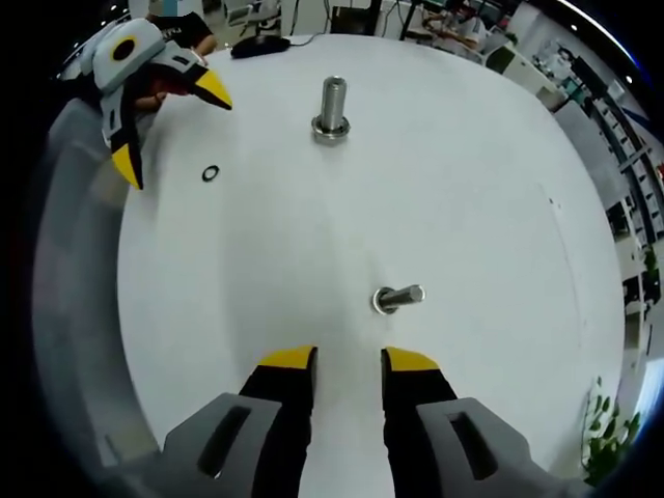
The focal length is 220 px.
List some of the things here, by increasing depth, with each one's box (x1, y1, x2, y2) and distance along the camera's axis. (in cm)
- silver metal bolt: [371, 285, 425, 314], 13.8 cm
- small black ring: [202, 165, 219, 183], 17.3 cm
- silver metal bolt: [311, 76, 351, 144], 17.5 cm

